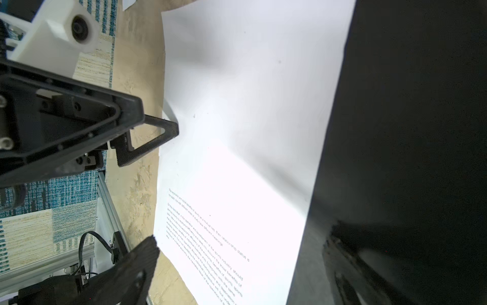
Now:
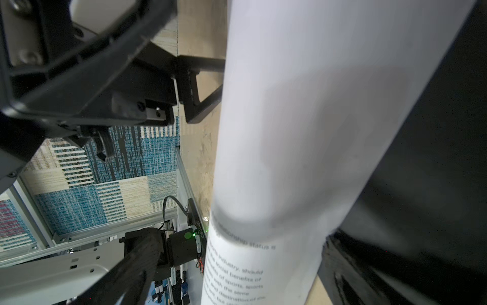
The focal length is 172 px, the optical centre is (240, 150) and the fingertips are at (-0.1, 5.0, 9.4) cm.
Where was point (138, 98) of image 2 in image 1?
[78, 155]
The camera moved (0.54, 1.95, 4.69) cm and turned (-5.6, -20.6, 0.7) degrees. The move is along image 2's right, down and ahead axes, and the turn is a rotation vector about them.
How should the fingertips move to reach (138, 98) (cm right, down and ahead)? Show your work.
Same point in image 1: (78, 155)
Lens distortion: small, but non-square pixels can throw off triangulation
Estimated depth ≈ 13.3 cm
Right of the camera ≈ -7.9 cm
Down from the camera ≈ -3.8 cm
From the fingertips = (right, down, depth) − fingertips = (-7.9, -3.8, 13.3) − (-0.1, 5.0, 9.4) = (-7.8, -8.8, 3.9) cm
Is that point where the fingertips would close? no
